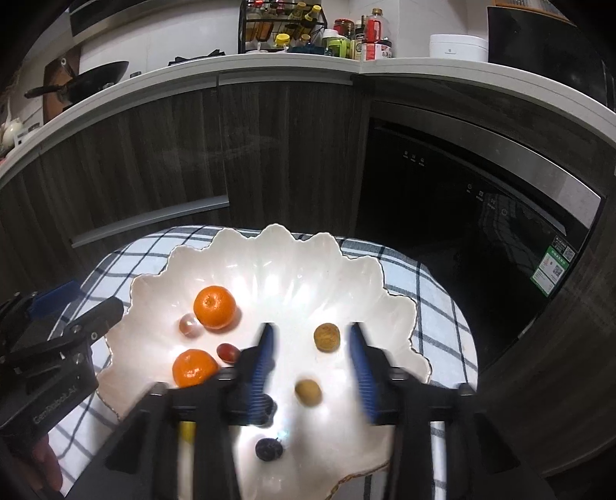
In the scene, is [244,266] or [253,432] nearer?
[253,432]

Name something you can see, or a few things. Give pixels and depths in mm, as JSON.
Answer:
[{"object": "tan round fruit", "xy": [308, 392], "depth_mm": 180}, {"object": "dark berry", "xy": [268, 448], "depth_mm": 139}, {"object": "white scalloped bowl", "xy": [293, 249], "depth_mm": 274}]

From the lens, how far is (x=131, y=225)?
0.546 meters

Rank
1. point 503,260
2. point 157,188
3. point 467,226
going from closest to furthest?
1. point 503,260
2. point 467,226
3. point 157,188

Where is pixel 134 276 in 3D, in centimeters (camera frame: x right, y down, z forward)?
(-27.6, 1.8, 29.4)

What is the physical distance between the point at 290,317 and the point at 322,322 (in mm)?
36

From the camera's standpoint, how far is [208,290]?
0.754 ft

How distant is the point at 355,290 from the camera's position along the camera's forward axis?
0.779ft

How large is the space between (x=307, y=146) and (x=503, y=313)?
0.620m

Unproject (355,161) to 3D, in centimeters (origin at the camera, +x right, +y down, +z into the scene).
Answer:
(13.7, -32.4, 68.2)

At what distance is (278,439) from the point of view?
6.12 inches

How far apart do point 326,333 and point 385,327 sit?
0.182 ft

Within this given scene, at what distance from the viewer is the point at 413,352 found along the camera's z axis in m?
0.164

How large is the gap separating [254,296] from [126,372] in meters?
0.170

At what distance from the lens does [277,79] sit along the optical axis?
453mm

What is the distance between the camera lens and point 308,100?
51.7 centimetres

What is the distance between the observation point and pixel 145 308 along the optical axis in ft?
0.677

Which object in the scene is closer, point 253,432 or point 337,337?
point 253,432
